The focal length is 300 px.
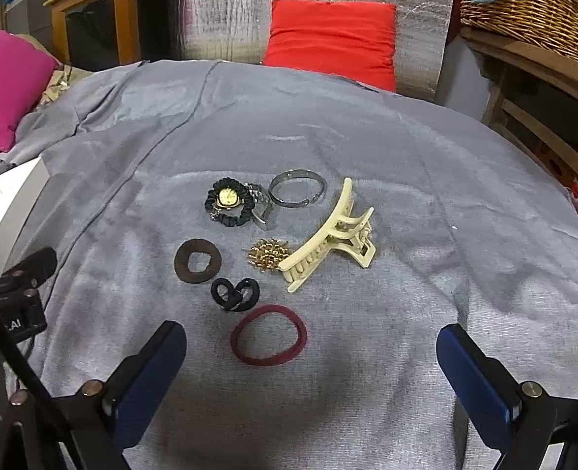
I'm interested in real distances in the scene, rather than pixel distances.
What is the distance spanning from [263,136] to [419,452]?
0.455 meters

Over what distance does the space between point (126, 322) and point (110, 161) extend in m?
0.297

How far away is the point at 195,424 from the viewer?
0.522ft

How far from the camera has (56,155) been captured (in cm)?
45.2

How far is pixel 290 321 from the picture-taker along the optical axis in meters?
0.222

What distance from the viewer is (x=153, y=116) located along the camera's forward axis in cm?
57.0

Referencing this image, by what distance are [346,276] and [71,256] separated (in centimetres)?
28.5

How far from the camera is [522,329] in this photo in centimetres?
19.4

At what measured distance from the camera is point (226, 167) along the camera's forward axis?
1.282 feet

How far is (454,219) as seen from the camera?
0.316 meters

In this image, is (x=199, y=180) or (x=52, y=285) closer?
(x=52, y=285)

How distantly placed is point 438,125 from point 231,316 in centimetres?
54.1

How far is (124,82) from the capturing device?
0.602 metres

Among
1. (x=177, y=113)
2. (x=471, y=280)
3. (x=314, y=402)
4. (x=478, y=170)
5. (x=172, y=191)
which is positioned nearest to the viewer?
(x=314, y=402)

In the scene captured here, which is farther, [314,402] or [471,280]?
[471,280]

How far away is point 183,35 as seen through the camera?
92.9 centimetres

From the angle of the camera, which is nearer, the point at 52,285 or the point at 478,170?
the point at 52,285

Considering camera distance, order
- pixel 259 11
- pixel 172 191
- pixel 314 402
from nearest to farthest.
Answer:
pixel 314 402
pixel 172 191
pixel 259 11

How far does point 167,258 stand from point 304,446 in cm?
20.1

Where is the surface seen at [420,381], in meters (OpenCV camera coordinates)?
(0.091, 0.104, 0.180)

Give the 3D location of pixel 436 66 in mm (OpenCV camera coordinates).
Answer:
(511, -596, 848)

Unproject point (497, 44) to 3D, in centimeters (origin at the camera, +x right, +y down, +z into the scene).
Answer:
(54.3, -51.0, 53.2)

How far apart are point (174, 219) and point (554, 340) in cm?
40.6
